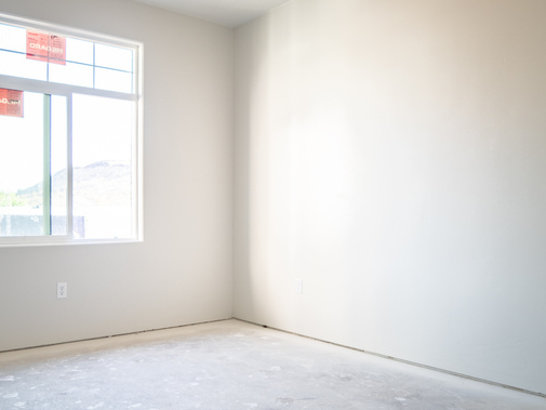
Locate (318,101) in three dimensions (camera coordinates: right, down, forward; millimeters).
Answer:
(340, -813, 4333)

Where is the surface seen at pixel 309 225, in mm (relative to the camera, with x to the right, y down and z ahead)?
(280, 170, 4384)

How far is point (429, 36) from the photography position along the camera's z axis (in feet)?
11.9

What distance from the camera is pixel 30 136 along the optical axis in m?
3.85

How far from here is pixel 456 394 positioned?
10.0 feet

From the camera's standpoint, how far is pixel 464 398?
118 inches

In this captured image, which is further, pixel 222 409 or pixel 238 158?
pixel 238 158

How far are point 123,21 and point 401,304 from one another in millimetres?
3073

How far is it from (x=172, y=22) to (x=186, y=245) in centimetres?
194

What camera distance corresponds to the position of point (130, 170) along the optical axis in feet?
14.7

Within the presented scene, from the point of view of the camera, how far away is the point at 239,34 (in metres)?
5.07

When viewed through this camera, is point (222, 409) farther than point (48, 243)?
No

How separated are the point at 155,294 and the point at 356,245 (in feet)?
5.73

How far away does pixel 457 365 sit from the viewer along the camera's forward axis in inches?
135

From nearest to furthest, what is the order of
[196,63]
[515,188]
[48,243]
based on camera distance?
[515,188] → [48,243] → [196,63]

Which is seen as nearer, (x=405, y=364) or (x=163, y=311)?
(x=405, y=364)

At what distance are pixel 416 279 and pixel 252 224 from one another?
1.71m

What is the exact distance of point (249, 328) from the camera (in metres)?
4.64

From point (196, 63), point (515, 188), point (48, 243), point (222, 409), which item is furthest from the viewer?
point (196, 63)

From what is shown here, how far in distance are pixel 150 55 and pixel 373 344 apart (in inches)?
115

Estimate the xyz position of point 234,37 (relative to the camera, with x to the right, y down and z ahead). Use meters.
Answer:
(-0.39, -1.57, 5.12)

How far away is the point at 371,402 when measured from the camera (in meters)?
2.85

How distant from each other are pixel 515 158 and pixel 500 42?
2.23 ft
